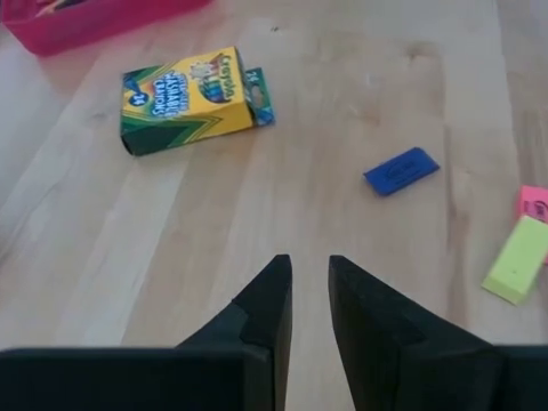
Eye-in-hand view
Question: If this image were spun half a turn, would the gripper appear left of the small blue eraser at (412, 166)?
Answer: No

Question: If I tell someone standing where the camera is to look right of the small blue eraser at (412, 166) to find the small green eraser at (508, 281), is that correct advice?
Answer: Yes

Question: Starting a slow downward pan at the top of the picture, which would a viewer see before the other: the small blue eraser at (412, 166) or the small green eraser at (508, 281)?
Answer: The small blue eraser

